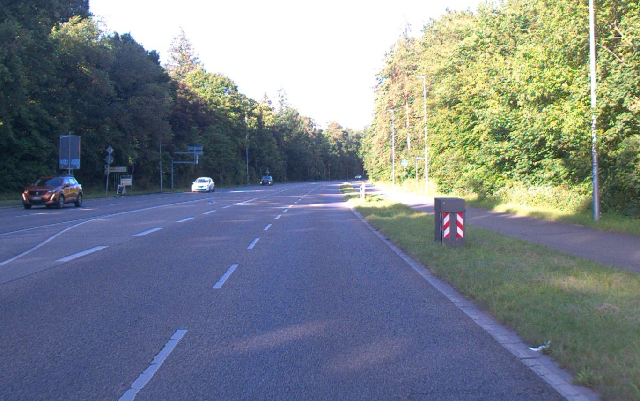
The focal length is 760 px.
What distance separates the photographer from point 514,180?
35.8 meters

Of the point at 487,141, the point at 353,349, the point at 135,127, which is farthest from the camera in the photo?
the point at 135,127

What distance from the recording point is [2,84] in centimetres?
4591

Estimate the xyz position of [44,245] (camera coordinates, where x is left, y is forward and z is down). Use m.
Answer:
(6.30, 17.26, 0.99)

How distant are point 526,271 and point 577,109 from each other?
11.2 metres

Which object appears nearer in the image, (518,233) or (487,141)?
(518,233)

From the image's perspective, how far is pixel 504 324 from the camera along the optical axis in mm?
8306

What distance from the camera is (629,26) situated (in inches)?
817

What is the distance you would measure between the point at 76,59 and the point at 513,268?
52.0 meters

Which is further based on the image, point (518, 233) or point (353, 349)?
point (518, 233)

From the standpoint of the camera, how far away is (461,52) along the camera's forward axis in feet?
173

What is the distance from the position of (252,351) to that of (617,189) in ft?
66.0

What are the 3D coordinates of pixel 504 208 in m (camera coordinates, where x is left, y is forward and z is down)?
(-7.58, 31.13, 0.32)

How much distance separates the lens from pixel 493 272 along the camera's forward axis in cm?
1195

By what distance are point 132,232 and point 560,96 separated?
1367 centimetres

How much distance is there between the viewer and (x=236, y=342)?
23.9 feet

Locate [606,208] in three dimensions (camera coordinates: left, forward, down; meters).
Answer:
(-9.03, 23.88, 0.23)

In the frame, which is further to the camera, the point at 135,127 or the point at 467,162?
the point at 135,127

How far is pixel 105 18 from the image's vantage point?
62886 mm

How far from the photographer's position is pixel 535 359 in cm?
675

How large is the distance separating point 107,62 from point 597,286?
5576 cm

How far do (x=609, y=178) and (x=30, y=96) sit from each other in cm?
3458

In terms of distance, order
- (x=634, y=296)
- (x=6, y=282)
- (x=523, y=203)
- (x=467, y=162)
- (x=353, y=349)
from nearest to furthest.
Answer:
(x=353, y=349) → (x=634, y=296) → (x=6, y=282) → (x=523, y=203) → (x=467, y=162)
